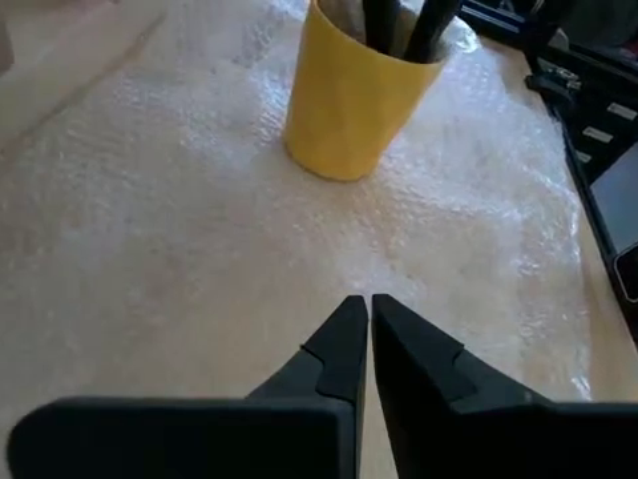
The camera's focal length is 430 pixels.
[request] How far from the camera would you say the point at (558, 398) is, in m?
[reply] 0.246m.
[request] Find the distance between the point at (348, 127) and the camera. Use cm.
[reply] 27.5cm.
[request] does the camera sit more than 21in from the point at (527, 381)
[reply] No.
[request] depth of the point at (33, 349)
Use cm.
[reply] 18.1cm.
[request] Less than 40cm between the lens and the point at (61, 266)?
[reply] Yes.
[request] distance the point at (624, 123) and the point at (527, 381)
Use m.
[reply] 0.580m.
